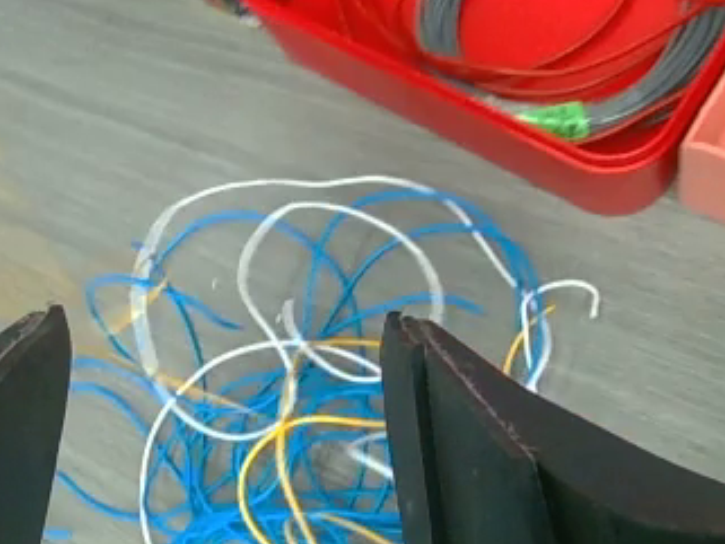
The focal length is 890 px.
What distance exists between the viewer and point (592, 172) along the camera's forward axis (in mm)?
300

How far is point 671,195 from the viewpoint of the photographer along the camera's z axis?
0.341m

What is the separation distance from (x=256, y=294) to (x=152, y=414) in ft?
0.226

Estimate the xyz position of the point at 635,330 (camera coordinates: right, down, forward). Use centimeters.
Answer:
(9.7, 2.1, 33.4)

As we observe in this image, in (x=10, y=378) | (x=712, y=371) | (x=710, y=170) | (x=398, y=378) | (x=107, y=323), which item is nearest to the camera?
(x=10, y=378)

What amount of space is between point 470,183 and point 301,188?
0.236 ft

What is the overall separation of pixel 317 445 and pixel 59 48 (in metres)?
0.243

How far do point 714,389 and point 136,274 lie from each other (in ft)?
0.776

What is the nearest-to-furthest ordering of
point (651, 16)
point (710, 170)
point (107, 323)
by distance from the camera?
point (710, 170) < point (651, 16) < point (107, 323)

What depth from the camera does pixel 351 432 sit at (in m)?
0.351

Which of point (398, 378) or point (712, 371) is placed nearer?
point (398, 378)

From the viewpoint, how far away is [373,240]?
367mm

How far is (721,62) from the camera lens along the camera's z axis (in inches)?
11.55

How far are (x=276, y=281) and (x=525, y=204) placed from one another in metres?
0.106

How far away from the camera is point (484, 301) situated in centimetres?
35.1

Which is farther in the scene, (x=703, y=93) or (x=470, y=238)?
(x=470, y=238)

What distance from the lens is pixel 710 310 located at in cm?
32.9

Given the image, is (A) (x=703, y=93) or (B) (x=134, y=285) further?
(B) (x=134, y=285)

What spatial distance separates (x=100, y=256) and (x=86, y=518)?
0.117m

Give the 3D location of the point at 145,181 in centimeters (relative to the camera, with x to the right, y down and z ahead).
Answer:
(-10.1, -4.2, 40.4)

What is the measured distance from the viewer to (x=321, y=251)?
372mm

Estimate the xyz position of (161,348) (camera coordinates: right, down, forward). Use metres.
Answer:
(-0.089, 0.034, 0.383)

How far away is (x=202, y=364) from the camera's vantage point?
1.232ft
